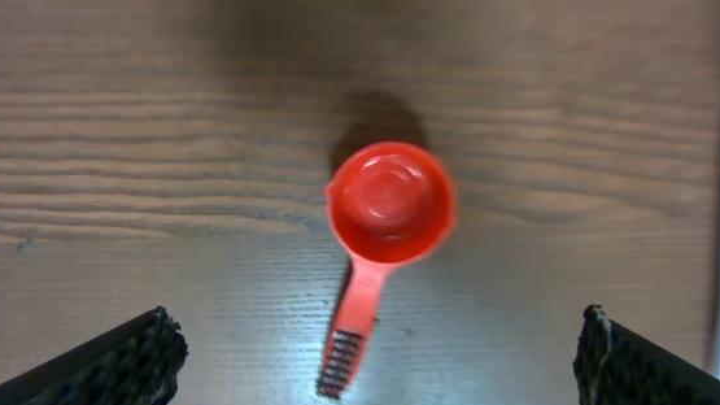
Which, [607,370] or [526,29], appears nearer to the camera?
[607,370]

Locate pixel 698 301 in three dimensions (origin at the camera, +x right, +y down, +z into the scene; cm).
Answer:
(21.8, 6.4, 25.8)

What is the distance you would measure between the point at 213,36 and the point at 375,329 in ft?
0.62

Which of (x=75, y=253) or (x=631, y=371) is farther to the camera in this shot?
(x=75, y=253)

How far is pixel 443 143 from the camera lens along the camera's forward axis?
242 mm

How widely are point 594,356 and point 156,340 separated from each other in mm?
94

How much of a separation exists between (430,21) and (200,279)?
196 mm

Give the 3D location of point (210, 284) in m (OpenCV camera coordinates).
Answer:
(-0.085, 0.047, 0.246)

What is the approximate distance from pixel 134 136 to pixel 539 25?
237 mm

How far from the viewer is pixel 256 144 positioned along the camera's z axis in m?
0.24

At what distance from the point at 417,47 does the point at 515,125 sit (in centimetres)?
7.3

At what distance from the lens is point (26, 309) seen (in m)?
0.24

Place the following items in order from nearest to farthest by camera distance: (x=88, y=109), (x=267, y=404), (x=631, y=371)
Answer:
(x=631, y=371) < (x=88, y=109) < (x=267, y=404)

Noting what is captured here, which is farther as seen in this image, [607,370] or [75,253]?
[75,253]

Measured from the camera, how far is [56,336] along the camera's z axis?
0.809ft

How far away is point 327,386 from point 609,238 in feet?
0.64

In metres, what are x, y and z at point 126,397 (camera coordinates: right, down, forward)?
(-0.045, 0.037, 0.084)

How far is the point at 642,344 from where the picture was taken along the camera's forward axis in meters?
0.08

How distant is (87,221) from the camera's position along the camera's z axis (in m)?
0.24

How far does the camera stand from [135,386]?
0.09m

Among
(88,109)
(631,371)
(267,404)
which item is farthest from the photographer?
(267,404)

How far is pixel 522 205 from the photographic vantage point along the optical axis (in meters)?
0.25

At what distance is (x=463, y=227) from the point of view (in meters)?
0.25
